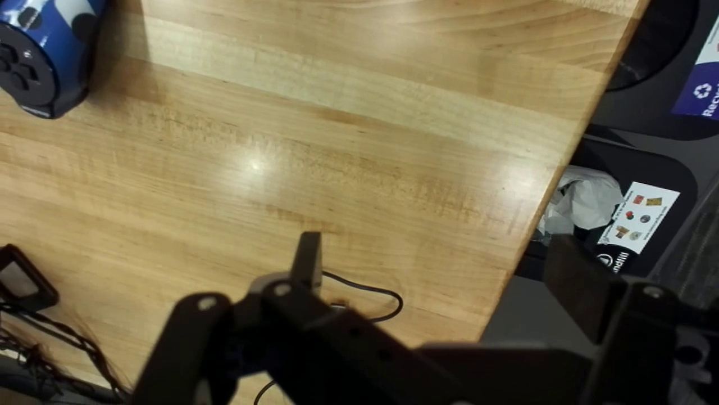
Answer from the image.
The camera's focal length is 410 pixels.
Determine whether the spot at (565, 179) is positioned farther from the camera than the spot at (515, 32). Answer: yes
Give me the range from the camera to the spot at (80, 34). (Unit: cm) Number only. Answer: 22.5
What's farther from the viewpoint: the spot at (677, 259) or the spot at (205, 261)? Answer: spot at (677, 259)
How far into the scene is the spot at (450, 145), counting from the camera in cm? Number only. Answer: 24.3
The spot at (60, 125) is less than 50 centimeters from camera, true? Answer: yes
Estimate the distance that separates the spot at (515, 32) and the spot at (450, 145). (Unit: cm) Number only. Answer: 6.7
